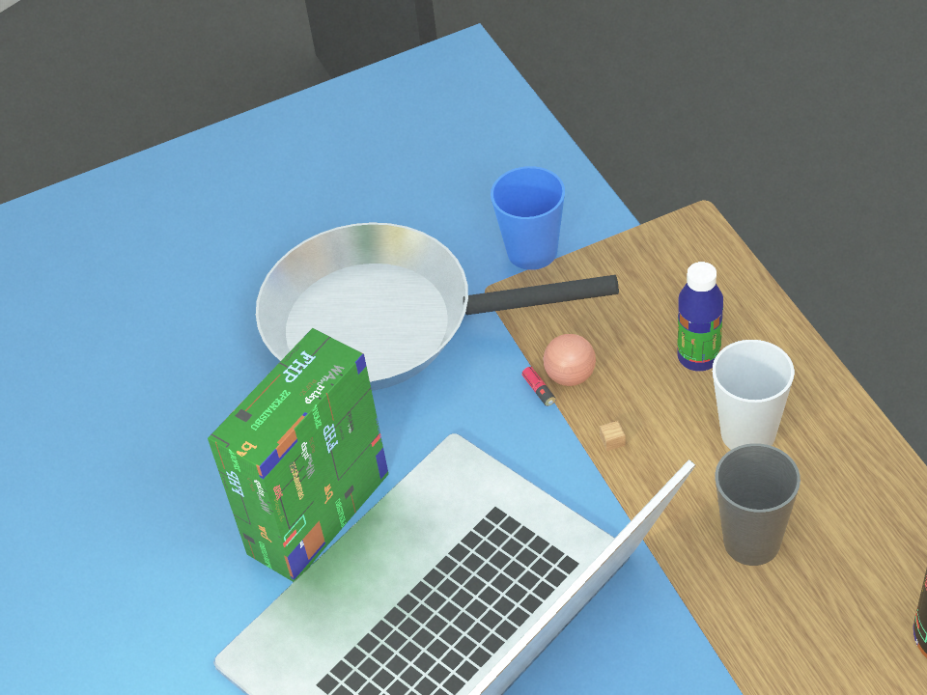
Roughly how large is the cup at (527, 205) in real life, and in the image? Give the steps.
Physical size: about 11.9 cm
Edge pixels: (527, 166), (527, 269)
Apparent size = 269 - 166 = 103 px
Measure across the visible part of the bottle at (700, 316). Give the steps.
Physical size: about 4.5 cm
Edge pixels: (678, 316), (721, 316)
Apparent size = 721 - 678 = 43 px
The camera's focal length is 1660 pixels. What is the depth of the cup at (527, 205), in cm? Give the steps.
Depth = focal length * physical size / apparent size = 1660 * 11.9 / 103 = 191.8 cm
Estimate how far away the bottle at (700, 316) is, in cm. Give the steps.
Depth = focal length * physical size / apparent size = 1660 * 4.5 / 43 = 173.7 cm
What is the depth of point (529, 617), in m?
1.621
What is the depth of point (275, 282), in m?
1.905
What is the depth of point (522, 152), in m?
2.058
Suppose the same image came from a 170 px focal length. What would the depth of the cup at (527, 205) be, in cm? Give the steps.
Depth = focal length * physical size / apparent size = 170 * 11.9 / 103 = 19.6 cm
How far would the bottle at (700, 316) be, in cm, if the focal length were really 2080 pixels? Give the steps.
Depth = focal length * physical size / apparent size = 2080 * 4.5 / 43 = 217.7 cm
